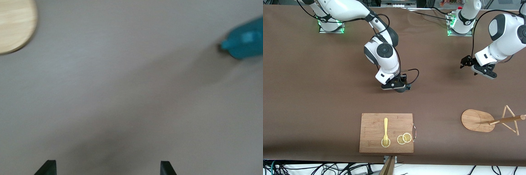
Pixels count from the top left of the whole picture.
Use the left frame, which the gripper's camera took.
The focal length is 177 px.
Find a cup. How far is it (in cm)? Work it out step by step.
Location: (246, 43)
Edge pixels: (240, 25), (247, 56)
Span in pixels = √((247 - 240)² + (56 - 25)²) = 32 px
Actual span ≈ 6.7 cm
Distance from the camera = focal length × actual span / span in pixels = 177 × 6.7 / 32 = 37.1 cm
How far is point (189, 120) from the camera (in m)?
0.39
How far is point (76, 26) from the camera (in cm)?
33.6
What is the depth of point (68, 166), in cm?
34.7
